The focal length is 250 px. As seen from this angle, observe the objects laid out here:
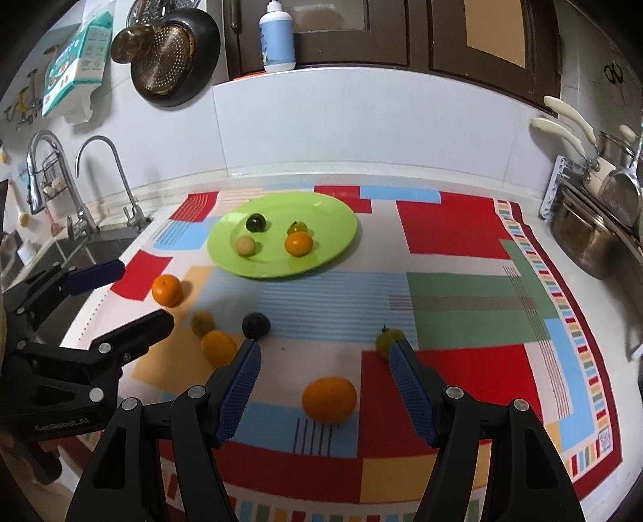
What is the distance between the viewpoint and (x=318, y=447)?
0.156 m

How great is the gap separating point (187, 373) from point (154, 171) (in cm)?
51.2

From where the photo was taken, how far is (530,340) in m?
0.203

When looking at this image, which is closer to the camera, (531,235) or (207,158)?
(531,235)

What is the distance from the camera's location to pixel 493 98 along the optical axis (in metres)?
0.284

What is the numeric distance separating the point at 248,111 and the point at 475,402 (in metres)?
0.498

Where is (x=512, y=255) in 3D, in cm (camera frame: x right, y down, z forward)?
(29.6, -3.3, 30.9)

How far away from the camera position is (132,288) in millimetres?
285

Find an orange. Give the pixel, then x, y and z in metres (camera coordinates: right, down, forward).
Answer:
(330, 400), at (0.003, 0.084, 0.153)

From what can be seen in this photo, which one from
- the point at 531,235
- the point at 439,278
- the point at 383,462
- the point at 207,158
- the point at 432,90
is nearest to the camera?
the point at 383,462

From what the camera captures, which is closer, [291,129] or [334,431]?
[334,431]

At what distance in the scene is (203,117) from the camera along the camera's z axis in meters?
0.371

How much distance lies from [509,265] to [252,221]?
0.389 metres

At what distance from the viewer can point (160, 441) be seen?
14.6cm

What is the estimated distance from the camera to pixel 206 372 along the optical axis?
0.203 metres

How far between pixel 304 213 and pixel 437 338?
0.277 meters

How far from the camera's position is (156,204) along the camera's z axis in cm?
49.9

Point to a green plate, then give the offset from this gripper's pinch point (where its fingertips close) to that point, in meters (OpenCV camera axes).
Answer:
(334,217), offset (0.012, -0.125, 0.236)

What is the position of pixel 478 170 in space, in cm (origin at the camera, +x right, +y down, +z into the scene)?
(30.5, -21.1, 39.5)
